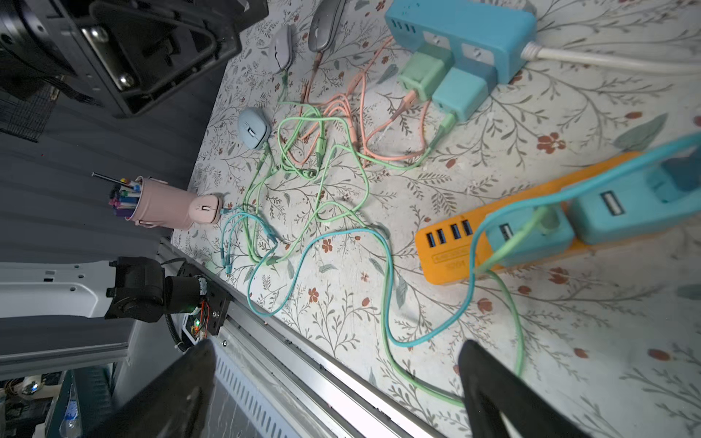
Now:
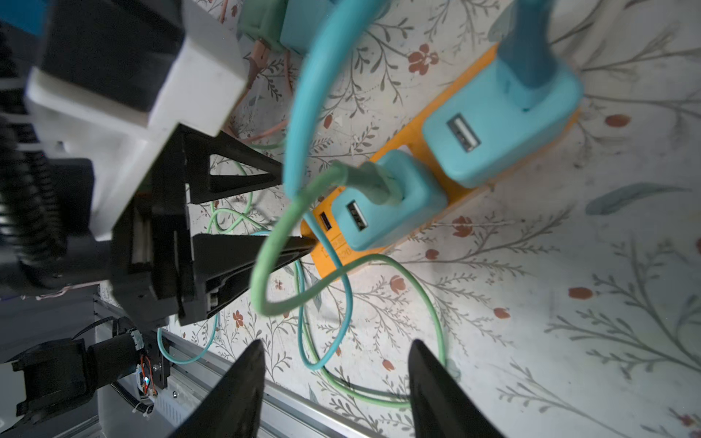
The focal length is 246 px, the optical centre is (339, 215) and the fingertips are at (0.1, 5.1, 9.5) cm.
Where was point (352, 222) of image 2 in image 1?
[502, 237]
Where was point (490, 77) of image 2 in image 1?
[641, 175]
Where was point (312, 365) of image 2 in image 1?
[380, 352]
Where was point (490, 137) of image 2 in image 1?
[633, 211]
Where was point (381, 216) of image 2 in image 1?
[532, 239]
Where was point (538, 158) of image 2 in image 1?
[641, 241]
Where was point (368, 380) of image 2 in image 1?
[434, 378]
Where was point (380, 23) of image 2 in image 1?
[518, 107]
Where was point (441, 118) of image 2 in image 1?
[596, 189]
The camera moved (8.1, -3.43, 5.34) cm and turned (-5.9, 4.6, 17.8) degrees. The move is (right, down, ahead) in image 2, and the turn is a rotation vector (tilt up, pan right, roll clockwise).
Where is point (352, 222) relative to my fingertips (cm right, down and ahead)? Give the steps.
In image 1: (502, 237)
Lens distortion: small
Without the rotation = (502, 237) rotated by (5.9, -4.6, -17.8) degrees = (471, 166)
Disparity in x = 471 − 352 = 119 px
Pixels from centre = 471 − 339 = 132 px
Depth = (focal length × move right − pixels from centre × move ahead) / disparity = (246 × 8.1 − 132 × 5.34) / 119 = (1992.6 − 704.88) / 119 = 1287.72 / 119 = 10.8 cm
Right of the camera = (x − centre x) × depth / focal length = (352 − 339) × 10.8 / 246 = 0.6 cm
Down from the camera = (y − centre y) × depth / focal length = (222 − 215) × 10.8 / 246 = 0.3 cm
From the fingertips = (right, down, depth) − fingertips = (0.6, 0.3, 10.8) − (0.1, 5.1, 9.5) = (0.5, -4.8, 1.3) cm
Is that point where the fingertips would close? no
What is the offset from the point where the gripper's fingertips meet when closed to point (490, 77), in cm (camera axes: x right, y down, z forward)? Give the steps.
In image 1: (641, 175)
Lens distortion: small
Without the rotation = (641, 175) rotated by (5.9, -4.6, -17.8) degrees = (578, 69)
Disparity in x = 578 − 490 = 88 px
Pixels from centre = 578 − 339 = 239 px
Depth = (focal length × move right − pixels from centre × move ahead) / disparity = (246 × 8.1 − 239 × 5.34) / 88 = (1992.6 − 1276.26) / 88 = 716.34 / 88 = 8.1 cm
Right of the camera ≈ 5.0 cm
Down from the camera ≈ -4.2 cm
From the fingertips = (right, down, depth) − fingertips = (5.0, -4.2, 8.1) − (0.1, 5.1, 9.5) = (4.9, -9.3, -1.4) cm
Is that point where the fingertips would close? no
